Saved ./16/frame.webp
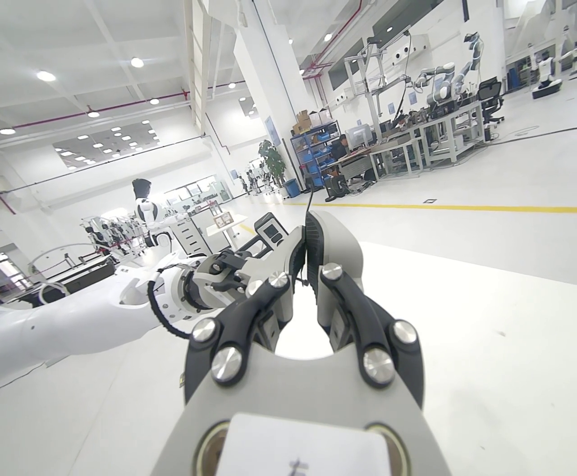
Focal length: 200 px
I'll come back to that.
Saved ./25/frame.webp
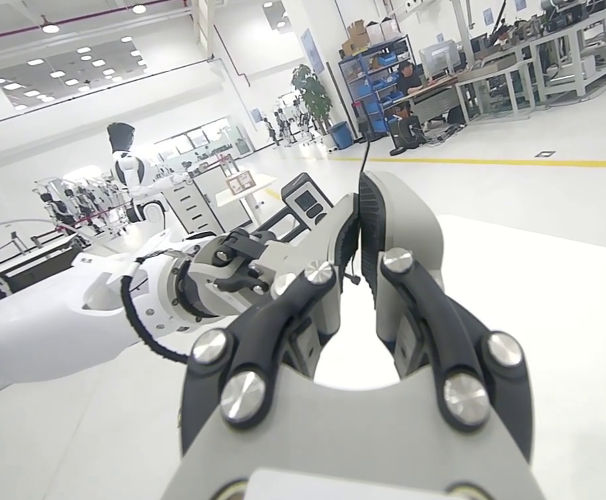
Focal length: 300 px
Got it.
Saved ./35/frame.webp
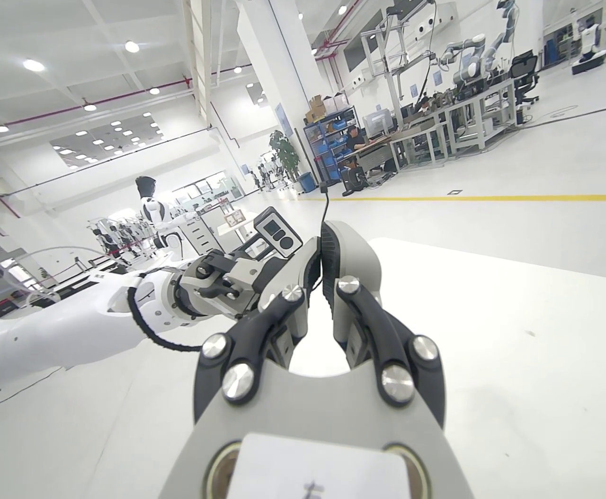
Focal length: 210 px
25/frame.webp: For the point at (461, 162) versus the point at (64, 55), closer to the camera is the point at (461, 162).
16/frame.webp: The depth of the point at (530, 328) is 0.35 m.
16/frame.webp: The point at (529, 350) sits 0.32 m from the camera.
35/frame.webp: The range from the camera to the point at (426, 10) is 4.02 m.
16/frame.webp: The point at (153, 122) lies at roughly 6.14 m from the camera.
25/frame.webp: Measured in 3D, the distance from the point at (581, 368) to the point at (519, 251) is 0.25 m.
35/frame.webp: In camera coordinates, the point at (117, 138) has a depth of 5.69 m.
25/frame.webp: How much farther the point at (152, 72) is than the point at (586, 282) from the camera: 5.88 m.
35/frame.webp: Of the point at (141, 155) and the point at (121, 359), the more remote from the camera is the point at (141, 155).
